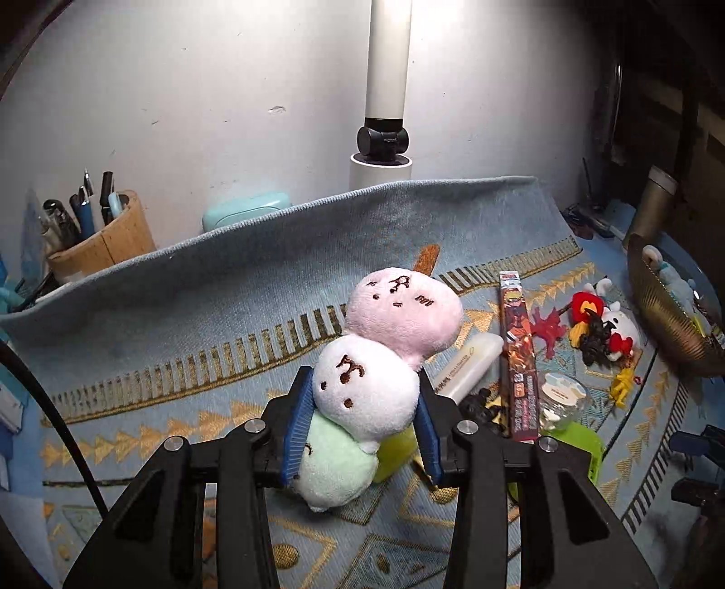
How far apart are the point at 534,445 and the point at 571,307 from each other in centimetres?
24.9

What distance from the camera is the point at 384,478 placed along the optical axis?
0.419ft

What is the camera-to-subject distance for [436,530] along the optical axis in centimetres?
11.1

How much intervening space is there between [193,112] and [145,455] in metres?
0.257

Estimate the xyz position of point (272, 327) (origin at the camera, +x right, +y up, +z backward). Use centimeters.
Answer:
(-6.4, -1.8, -19.6)

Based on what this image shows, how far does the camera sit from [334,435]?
9.6 cm

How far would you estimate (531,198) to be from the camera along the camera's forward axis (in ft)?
0.964

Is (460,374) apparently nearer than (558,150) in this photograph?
Yes

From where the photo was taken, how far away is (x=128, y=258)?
136mm

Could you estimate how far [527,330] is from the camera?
170 millimetres

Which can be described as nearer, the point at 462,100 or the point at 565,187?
the point at 462,100

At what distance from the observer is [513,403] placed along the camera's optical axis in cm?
13.7

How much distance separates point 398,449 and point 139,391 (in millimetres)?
192

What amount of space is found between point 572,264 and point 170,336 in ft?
1.492

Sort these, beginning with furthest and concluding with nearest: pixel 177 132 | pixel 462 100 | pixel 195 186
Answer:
pixel 462 100
pixel 195 186
pixel 177 132

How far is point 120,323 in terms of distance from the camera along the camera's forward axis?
14.2 centimetres

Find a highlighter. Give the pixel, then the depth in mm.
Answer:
(466, 362), 157 mm

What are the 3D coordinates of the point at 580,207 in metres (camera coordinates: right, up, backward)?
(0.476, 0.204, -0.432)

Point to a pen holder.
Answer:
(104, 240)

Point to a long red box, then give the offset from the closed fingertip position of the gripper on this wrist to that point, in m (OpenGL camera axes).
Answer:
(516, 344), offset (0.108, 0.006, -0.037)
